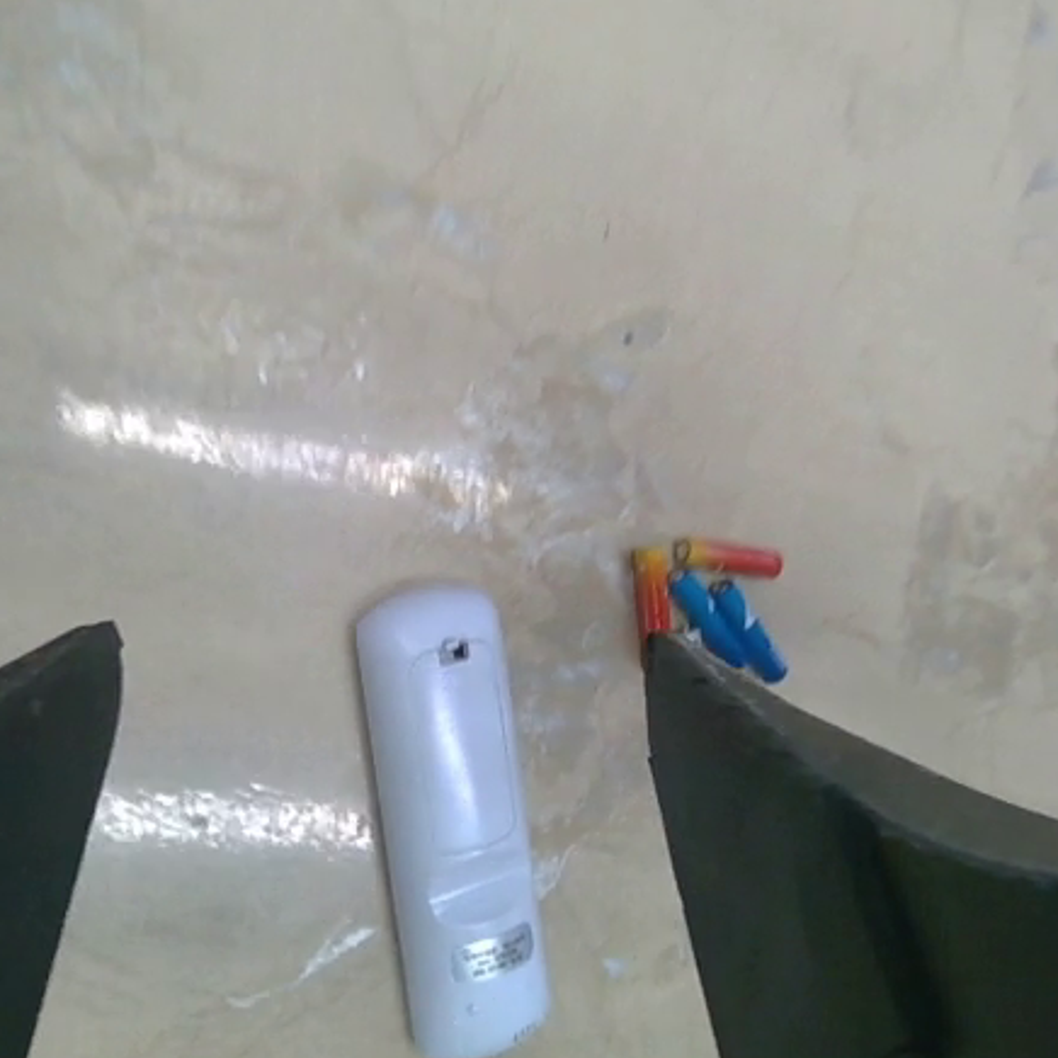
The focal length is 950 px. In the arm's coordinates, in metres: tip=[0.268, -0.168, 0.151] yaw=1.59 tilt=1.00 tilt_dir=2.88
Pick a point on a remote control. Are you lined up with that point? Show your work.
Remote control: at (459, 845)
Going straight down, the gripper lands at: (210, 626)
Offset right in the image ~ 0.071 m
Offset up in the image ~ -0.064 m
Image right, in the arm's axes = (cos(yaw), sin(yaw)) = (cos(1.59), sin(1.59)) = (-0.019, 1.000)
Image up, in the arm's axes = (-sin(yaw), cos(yaw)) = (-1.000, -0.019)
Move = offset right * image right + offset up * image up = 0.071 * (-0.019, 1.000) + (-0.064) * (-1.000, -0.019) = (0.063, 0.072) m
Target = tip + move = (0.268, -0.168) + (0.063, 0.072) = (0.331, -0.096) m
Distance to move = sqrt(0.063**2 + 0.072**2) = 0.096 m
Lined up (within 0.02 m)? 0.096 >= 0.02, so no
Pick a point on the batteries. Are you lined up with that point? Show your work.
Batteries: at (707, 603)
Going straight down, the gripper lands at: (210, 626)
Offset right in the image ~ 0.170 m
Offset up in the image ~ 0.006 m
Image right, in the arm's axes = (cos(yaw), sin(yaw)) = (cos(1.59), sin(1.59)) = (-0.019, 1.000)
Image up, in the arm's axes = (-sin(yaw), cos(yaw)) = (-1.000, -0.019)
Move = offset right * image right + offset up * image up = 0.170 * (-0.019, 1.000) + 0.006 * (-1.000, -0.019) = (-0.009, 0.170) m
Target = tip + move = (0.268, -0.168) + (-0.009, 0.170) = (0.259, 0.002) m
Distance to move = sqrt((-0.009)**2 + 0.170**2) = 0.170 m
Lined up (within 0.02 m)? 0.170 >= 0.02, so no
